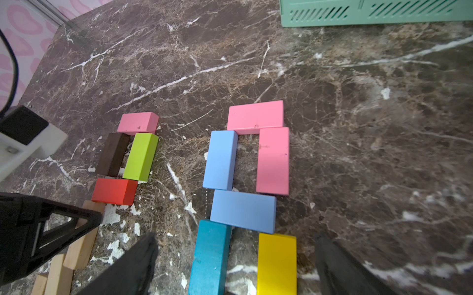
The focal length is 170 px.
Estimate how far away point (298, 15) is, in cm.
19.7
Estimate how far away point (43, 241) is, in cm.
19.0
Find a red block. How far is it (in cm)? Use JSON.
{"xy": [112, 191], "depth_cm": 21.7}
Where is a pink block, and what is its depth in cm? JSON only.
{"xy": [252, 117], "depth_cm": 17.9}
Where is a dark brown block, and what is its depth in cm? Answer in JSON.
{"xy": [117, 140], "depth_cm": 24.5}
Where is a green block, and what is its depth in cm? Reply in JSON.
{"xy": [145, 141], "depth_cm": 22.4}
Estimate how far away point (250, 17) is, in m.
0.25
